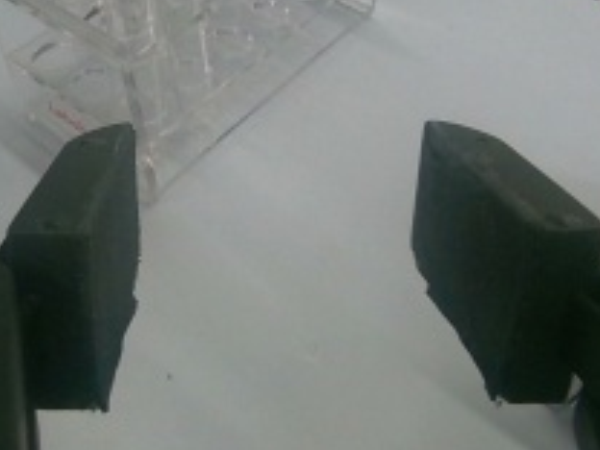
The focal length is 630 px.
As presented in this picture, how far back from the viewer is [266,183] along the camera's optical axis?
0.803 ft

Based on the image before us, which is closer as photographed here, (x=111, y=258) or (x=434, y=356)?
(x=111, y=258)

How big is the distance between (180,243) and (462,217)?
0.150 metres

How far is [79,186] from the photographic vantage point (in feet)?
0.266

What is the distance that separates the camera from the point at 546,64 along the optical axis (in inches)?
11.59

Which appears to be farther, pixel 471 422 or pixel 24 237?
pixel 471 422

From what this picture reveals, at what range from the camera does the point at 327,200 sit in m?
0.242

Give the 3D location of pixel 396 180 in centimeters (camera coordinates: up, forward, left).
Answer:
(1.8, 25.0, -3.7)

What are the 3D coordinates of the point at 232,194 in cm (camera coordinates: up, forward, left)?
(1.2, 24.1, 2.6)

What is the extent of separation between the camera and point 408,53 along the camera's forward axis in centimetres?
29.4

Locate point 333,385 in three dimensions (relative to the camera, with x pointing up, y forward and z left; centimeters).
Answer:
(-4.9, 20.1, -1.0)

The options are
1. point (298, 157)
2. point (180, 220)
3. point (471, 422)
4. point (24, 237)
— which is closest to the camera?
point (24, 237)

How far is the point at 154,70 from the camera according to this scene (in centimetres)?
19.3

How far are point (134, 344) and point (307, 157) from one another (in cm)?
10.1

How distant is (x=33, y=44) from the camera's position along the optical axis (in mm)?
211

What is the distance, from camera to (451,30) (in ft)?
1.004

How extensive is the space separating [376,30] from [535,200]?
23.9cm

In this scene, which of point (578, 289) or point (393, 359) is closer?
point (578, 289)

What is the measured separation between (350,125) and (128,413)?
14.4 cm

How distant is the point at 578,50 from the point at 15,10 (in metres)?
0.248

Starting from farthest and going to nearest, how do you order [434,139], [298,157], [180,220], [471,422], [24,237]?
[298,157]
[180,220]
[471,422]
[434,139]
[24,237]

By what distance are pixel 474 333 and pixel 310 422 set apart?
113mm

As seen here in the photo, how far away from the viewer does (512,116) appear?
274 mm
